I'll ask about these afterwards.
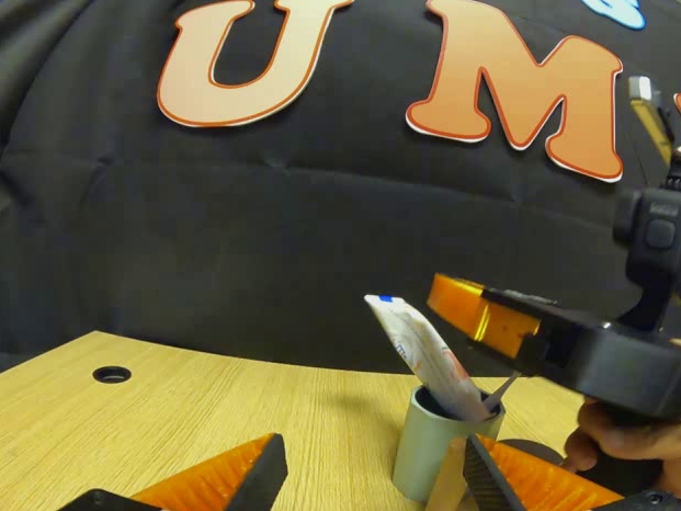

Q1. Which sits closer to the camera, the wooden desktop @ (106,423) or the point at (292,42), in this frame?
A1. the wooden desktop @ (106,423)

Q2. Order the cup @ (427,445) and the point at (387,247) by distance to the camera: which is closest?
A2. the cup @ (427,445)

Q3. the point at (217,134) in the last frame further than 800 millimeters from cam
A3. nope

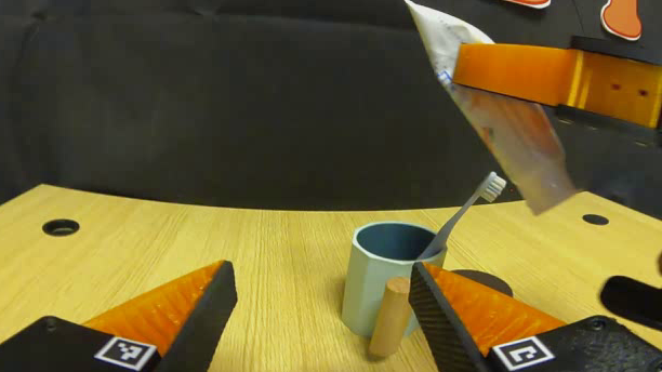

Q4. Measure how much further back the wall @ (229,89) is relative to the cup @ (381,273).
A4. approximately 203 millimeters

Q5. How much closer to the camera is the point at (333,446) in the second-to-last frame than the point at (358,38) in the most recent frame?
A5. 127 millimeters

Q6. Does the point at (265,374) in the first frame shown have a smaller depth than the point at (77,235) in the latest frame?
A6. nope

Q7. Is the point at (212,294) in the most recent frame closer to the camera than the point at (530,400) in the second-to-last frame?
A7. yep

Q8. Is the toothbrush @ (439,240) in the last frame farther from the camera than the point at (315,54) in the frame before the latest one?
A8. nope

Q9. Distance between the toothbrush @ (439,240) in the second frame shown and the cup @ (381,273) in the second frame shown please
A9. approximately 56 millimeters

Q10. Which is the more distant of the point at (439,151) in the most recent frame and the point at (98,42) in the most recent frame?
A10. the point at (439,151) in the most recent frame

